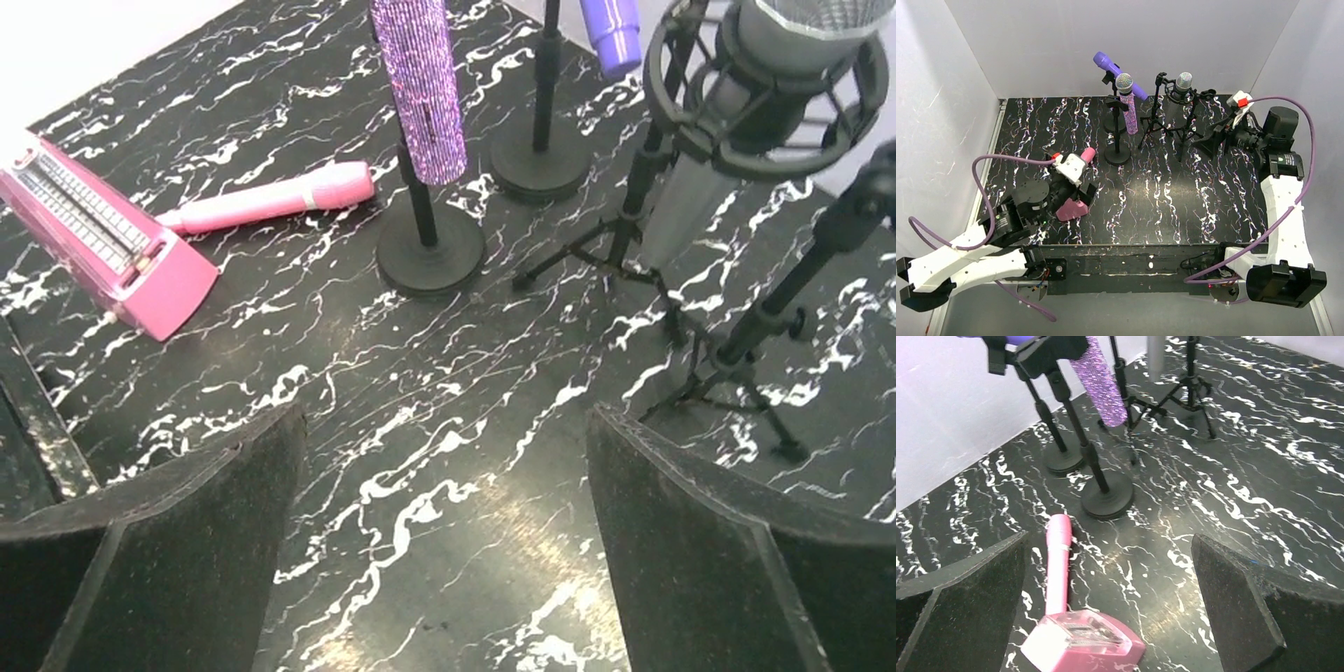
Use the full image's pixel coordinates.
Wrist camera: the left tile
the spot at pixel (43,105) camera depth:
28 in
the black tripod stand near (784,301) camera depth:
12 in
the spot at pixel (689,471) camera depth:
4 in
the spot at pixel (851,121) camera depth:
8 in
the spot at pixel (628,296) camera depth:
20 in
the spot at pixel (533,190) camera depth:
22 in
